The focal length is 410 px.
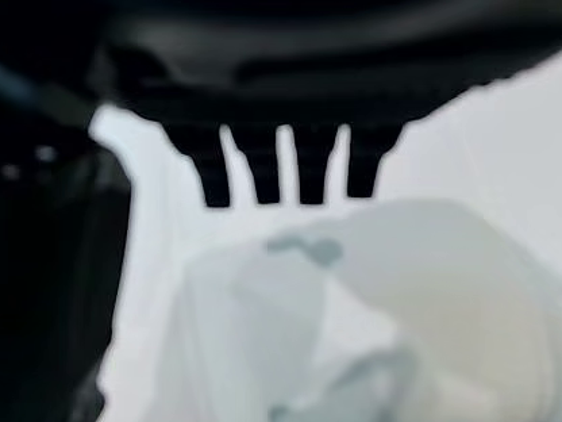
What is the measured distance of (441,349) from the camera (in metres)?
0.20

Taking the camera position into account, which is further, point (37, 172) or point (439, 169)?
point (439, 169)

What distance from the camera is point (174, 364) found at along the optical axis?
234mm

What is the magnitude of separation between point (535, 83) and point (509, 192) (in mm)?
74

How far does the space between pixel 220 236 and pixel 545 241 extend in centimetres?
17.9

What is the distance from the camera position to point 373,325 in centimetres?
20.8

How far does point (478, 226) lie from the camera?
0.21 meters

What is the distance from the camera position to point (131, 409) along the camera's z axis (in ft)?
0.78

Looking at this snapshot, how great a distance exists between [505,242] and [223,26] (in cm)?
19.7

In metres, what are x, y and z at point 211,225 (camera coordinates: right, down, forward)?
(-0.044, 0.009, 0.259)

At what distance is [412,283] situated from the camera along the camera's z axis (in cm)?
20.8

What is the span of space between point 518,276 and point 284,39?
0.19 metres

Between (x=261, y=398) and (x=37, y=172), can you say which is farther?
(x=261, y=398)

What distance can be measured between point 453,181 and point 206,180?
0.15 m

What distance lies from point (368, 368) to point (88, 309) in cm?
15.9

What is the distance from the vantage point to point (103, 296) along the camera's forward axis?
0.09 m

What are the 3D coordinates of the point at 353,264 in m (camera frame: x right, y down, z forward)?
(0.040, 0.030, 0.221)

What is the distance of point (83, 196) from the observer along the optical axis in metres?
0.08

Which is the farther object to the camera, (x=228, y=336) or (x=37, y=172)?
(x=228, y=336)

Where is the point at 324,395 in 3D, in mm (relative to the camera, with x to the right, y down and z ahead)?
(23, 97, 212)

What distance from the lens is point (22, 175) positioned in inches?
2.56
